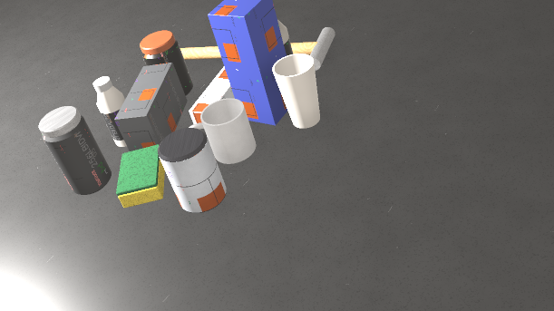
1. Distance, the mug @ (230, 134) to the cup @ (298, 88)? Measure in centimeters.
12.7 cm.
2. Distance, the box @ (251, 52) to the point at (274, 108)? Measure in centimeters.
11.5 cm.
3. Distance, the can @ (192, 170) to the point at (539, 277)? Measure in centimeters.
44.3 cm.
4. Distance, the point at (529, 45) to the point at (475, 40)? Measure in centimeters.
8.7 cm.
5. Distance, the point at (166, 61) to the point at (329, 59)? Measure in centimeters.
30.3 cm.
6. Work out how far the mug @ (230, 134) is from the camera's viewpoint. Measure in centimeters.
93.7 cm.
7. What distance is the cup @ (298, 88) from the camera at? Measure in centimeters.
94.2 cm.
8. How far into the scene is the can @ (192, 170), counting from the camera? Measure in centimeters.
84.4 cm.
